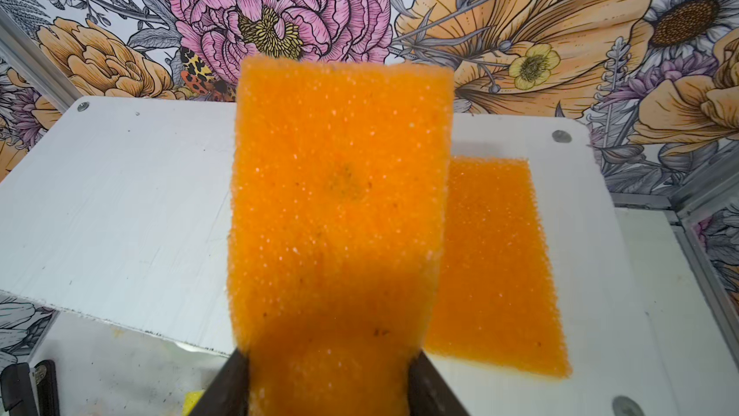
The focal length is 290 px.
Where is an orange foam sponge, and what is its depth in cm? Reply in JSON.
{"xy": [497, 313], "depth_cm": 14.5}
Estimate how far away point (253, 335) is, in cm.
7.9
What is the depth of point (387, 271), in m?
0.085
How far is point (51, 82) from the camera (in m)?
0.589
